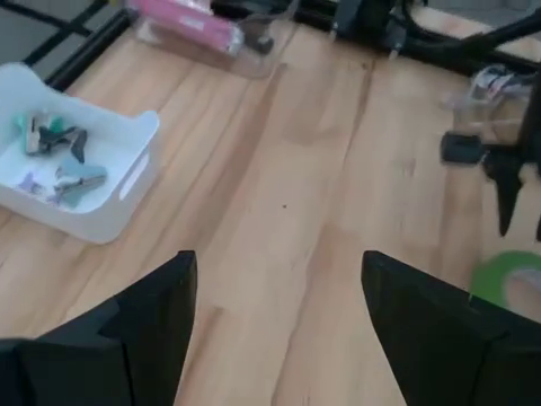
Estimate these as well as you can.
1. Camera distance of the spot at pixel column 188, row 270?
about 90mm
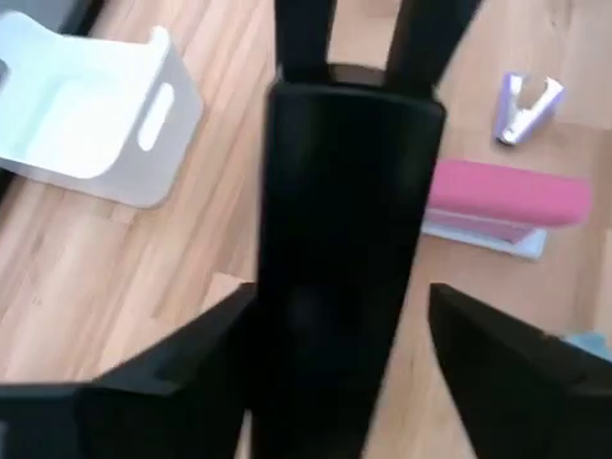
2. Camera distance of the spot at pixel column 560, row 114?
about 317mm
